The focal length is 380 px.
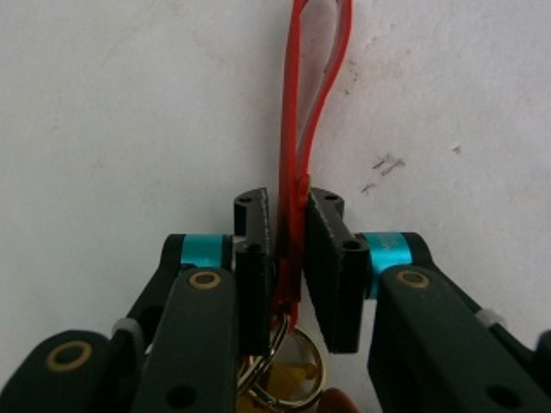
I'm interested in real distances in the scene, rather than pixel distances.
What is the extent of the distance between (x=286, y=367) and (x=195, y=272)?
0.130 ft

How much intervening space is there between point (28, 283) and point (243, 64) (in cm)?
9.6

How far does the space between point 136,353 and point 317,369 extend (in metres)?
0.055

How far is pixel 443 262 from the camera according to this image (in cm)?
10.7

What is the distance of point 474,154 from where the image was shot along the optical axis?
11.3 cm

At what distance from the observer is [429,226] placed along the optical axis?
0.359 feet

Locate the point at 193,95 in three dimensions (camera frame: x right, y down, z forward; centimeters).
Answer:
(-2.6, -3.6, 11.9)

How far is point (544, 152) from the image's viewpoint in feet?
0.371

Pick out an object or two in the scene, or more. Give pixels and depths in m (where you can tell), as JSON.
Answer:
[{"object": "brass key ring", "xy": [286, 369]}, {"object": "strap", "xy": [293, 129], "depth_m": 0.111}]

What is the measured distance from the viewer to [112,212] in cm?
11.2

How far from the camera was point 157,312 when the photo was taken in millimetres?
69

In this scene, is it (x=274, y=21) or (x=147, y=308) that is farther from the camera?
(x=274, y=21)

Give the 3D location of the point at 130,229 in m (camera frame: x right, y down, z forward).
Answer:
(-0.044, 0.007, 0.110)

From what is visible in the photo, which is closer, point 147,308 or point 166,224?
point 147,308

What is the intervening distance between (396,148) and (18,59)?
0.432 feet

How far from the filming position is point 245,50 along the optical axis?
0.121 metres

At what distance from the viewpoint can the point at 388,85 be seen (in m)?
0.118

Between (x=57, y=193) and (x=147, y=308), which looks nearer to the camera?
(x=147, y=308)
